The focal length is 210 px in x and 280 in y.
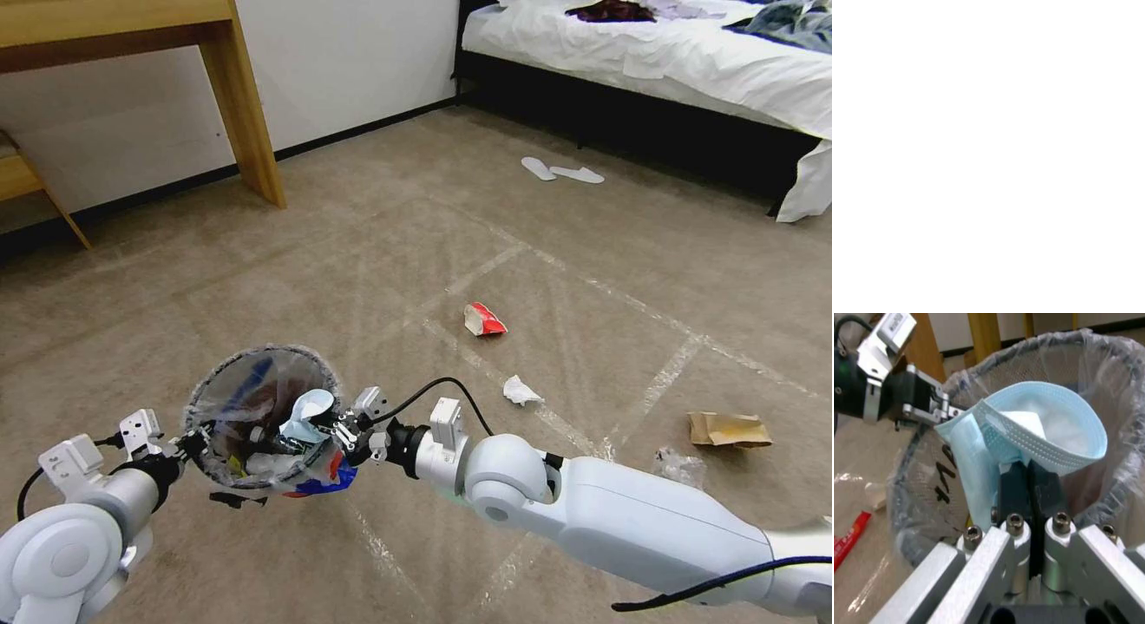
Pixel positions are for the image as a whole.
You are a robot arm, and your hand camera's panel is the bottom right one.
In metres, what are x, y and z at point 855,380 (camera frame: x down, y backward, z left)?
(-0.063, -0.214, 0.129)

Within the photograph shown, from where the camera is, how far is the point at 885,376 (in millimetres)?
223

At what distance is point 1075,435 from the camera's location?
116mm

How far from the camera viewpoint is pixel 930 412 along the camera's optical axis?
240 millimetres

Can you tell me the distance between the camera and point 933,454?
0.818 feet

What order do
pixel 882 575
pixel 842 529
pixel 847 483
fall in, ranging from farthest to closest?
pixel 847 483 > pixel 842 529 > pixel 882 575

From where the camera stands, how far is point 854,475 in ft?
3.586

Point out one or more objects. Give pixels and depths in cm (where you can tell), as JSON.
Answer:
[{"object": "red wrapper", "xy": [837, 548], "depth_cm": 73.0}, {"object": "mask", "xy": [1043, 430]}]

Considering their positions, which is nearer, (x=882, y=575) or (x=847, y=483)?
(x=882, y=575)

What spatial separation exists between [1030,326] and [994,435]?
167.0cm

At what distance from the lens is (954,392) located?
0.906 ft

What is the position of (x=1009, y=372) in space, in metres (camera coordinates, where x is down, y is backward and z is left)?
(-0.094, -0.275, -0.028)

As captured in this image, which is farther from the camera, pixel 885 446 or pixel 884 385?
pixel 885 446

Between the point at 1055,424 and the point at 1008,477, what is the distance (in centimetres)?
3.6

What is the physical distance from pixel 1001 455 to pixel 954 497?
0.161 meters

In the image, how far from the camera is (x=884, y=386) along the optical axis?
22.3 centimetres

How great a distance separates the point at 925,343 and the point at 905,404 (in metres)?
1.266

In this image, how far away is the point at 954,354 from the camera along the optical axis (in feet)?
7.022
